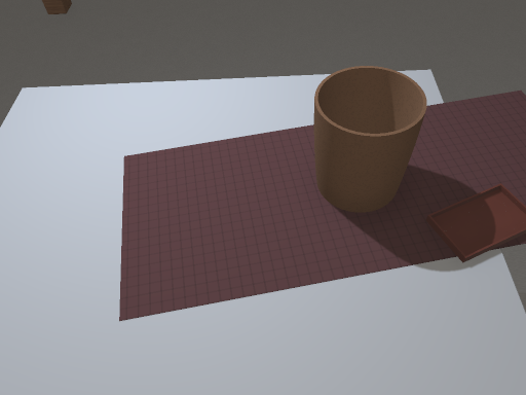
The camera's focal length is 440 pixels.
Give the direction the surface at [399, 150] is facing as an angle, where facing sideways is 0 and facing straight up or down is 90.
~2 deg
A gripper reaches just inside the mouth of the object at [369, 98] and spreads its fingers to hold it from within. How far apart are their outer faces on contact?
~5 inches
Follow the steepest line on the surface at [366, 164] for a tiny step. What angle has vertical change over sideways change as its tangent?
~88 deg
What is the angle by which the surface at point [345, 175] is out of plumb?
~3 deg
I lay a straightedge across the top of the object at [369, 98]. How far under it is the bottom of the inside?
~6 inches
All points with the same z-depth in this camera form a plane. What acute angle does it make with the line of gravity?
~51 deg
